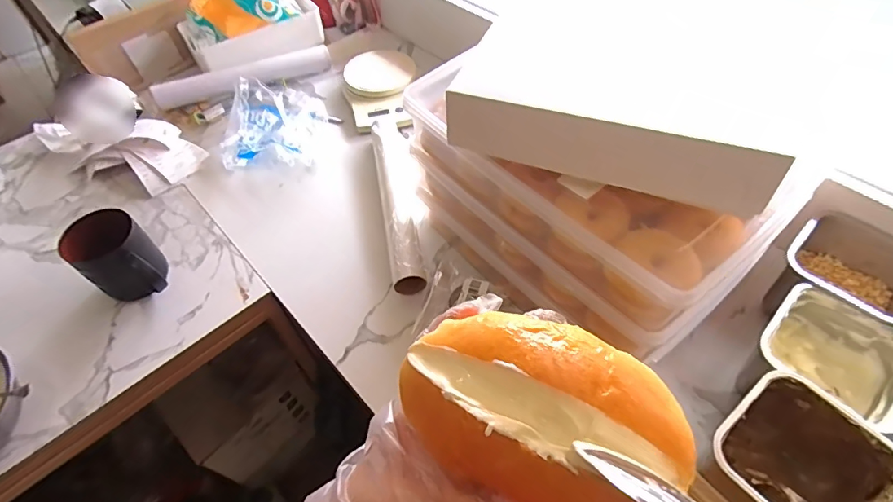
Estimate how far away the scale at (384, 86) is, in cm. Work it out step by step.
Endpoints: (368, 51), (368, 132)
Physical span ≈ 14.6 cm
Apparent span = 132 - 51 = 81 px
Focal length ≈ 470 px
Depth = focal length * physical span / apparent span = 470 * 14.6 / 81 = 84.7 cm
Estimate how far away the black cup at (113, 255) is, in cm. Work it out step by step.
Endpoints: (81, 216), (159, 292)
Physical span ≈ 14.0 cm
Apparent span = sqrt((159 - 81)^2 + (292 - 216)^2) = 109 px
Depth = focal length * physical span / apparent span = 470 * 14.0 / 109 = 60.4 cm
